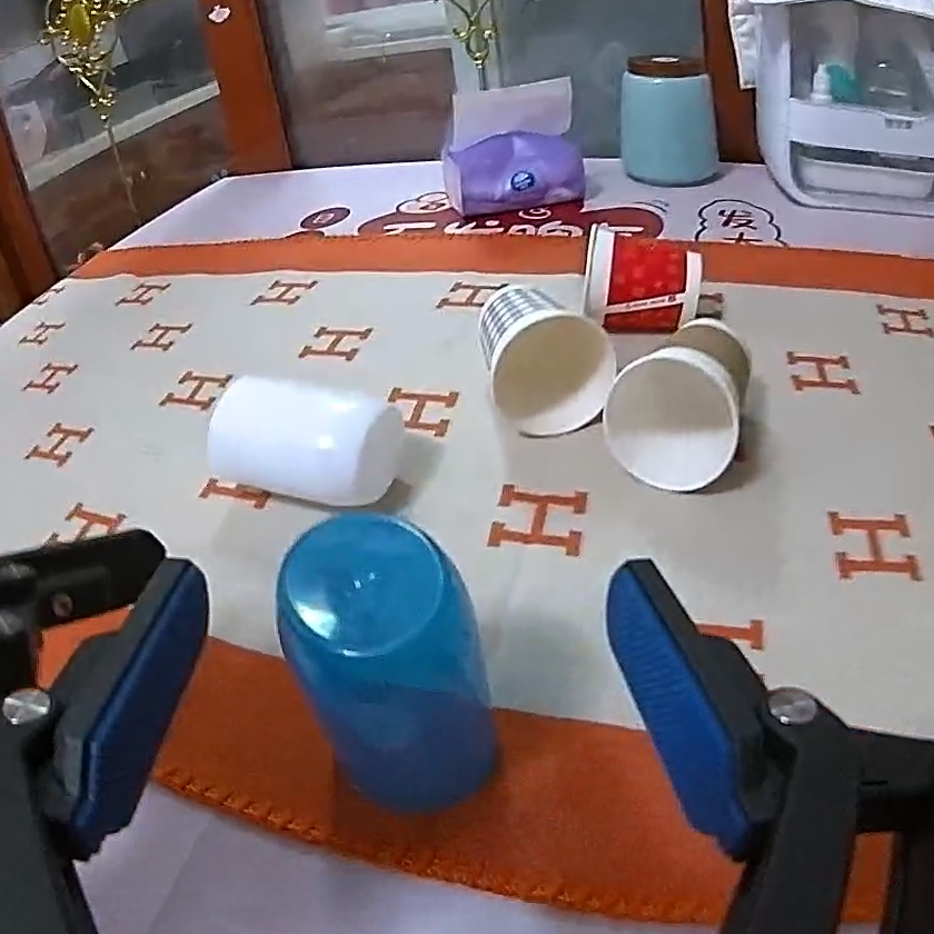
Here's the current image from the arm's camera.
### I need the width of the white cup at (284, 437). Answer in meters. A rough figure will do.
Approximately 0.06 meters.

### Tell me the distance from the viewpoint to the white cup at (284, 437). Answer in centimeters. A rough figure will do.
Approximately 34 centimeters.

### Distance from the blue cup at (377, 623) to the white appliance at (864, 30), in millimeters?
Approximately 693 millimeters.

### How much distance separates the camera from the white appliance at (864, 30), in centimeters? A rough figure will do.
Approximately 49 centimeters.

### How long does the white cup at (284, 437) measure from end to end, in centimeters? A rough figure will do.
Approximately 10 centimeters.

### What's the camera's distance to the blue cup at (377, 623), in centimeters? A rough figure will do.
Approximately 18 centimeters.

